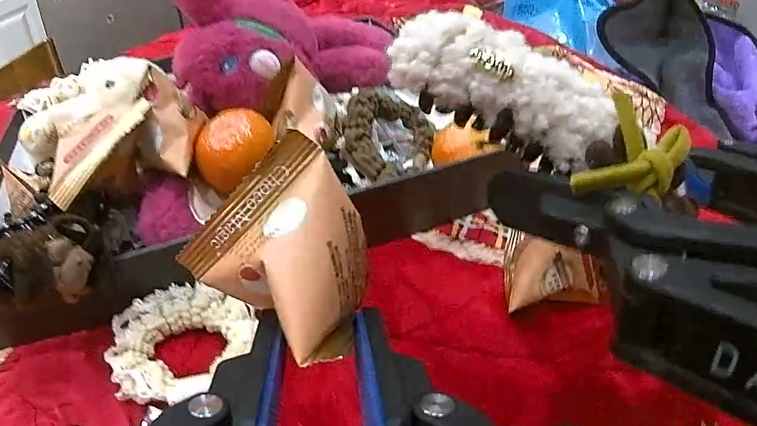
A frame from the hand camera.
(1) What's the distance to the black box from the camera position?
Solution: Estimated at 20 centimetres.
(2) What's the depth of the magenta plush at pixel (246,29) in this frame?
Solution: Looks like 23 centimetres.
(3) Please compare the cream scrunchie and the snack packet at pixel (286,246) and say which is nearer to the camera.
Solution: Pretty sure it's the snack packet.
(4) Exceeds 2.1 centimetres in width: the snack packet at pixel (286,246)? Return a boolean.
Solution: True
